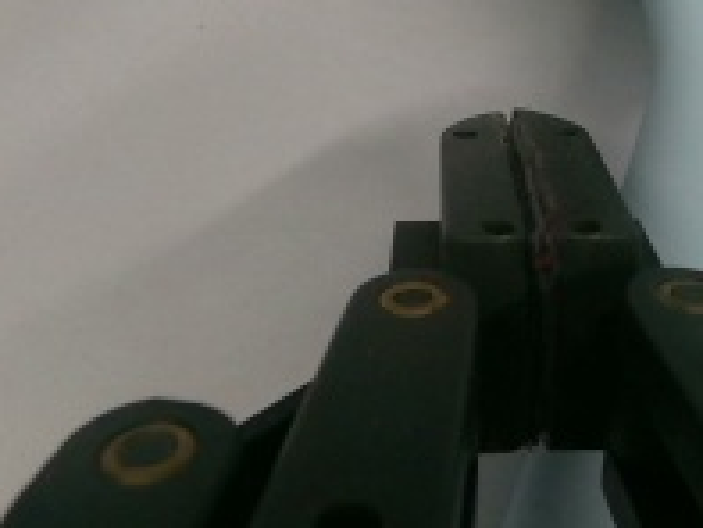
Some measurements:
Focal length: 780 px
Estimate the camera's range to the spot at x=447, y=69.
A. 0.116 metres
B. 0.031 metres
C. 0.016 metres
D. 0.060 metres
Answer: A
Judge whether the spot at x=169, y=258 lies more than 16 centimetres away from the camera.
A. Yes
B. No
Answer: B
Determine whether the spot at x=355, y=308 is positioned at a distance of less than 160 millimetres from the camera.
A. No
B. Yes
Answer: B
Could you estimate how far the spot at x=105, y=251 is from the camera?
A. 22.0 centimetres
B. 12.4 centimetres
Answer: B
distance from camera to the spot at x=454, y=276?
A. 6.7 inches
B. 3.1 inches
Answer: B
